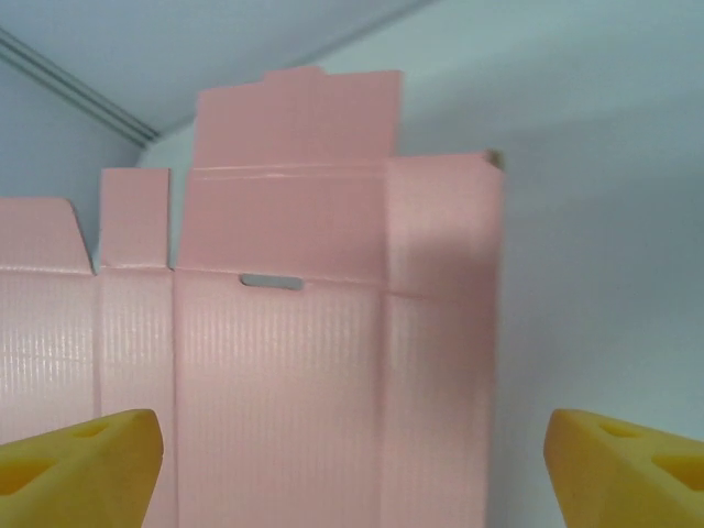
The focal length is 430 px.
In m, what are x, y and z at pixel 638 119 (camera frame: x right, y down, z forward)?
(0.150, -0.076, 0.224)

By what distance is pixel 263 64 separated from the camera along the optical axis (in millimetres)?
608

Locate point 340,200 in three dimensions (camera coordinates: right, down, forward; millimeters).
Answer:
(-5, -24, 164)

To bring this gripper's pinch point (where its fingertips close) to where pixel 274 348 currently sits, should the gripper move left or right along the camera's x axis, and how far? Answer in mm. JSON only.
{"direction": "left", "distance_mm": 32}

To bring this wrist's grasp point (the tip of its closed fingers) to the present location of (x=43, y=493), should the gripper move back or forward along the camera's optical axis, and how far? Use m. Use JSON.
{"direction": "back", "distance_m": 0.034}

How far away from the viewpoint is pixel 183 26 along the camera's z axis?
1.886 ft

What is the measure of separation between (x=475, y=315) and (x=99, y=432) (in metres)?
0.10

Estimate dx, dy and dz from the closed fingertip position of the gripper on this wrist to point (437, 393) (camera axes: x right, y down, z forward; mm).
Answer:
(27, 7, 48)

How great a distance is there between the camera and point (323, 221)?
0.17 meters

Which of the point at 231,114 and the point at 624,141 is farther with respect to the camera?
the point at 624,141

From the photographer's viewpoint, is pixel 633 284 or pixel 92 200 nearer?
pixel 633 284

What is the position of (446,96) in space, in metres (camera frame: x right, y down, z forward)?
(0.071, -0.129, 0.329)

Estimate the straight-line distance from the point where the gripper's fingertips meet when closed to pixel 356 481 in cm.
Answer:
7.7

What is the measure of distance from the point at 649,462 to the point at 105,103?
93.1cm

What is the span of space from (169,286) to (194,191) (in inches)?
1.69

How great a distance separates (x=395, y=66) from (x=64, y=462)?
39.4 cm

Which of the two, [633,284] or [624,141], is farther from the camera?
[624,141]

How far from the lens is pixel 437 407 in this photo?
0.14 meters

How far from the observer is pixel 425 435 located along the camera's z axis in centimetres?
14.4

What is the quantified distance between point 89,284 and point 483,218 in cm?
18.0

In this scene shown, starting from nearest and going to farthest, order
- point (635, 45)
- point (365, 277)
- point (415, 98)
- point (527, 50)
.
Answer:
point (365, 277)
point (635, 45)
point (527, 50)
point (415, 98)

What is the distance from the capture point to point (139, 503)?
0.09m

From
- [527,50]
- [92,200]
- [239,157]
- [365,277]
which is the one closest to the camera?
[365,277]

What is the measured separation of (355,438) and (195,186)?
125mm

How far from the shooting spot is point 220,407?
0.18 m

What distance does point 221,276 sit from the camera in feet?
0.58

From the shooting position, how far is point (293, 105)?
0.18 meters
